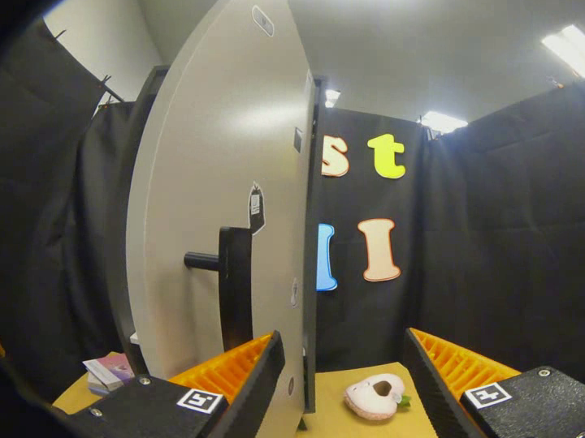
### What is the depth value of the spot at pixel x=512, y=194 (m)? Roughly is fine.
0.67 m

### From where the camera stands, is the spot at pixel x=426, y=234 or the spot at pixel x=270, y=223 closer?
the spot at pixel x=270, y=223

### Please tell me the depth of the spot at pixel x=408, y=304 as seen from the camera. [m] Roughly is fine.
0.97 m

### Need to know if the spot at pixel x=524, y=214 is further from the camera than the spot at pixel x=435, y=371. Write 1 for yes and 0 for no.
1

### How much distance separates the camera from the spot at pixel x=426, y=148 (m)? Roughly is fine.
1.19 m

